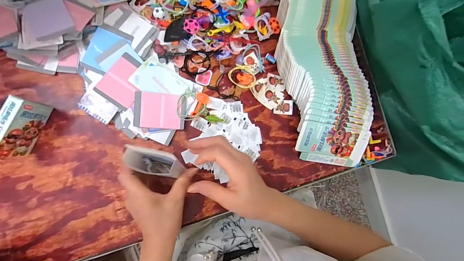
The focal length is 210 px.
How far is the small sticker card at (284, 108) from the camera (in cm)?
42.2
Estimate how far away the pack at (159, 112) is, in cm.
37.6
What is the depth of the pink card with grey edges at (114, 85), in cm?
36.4
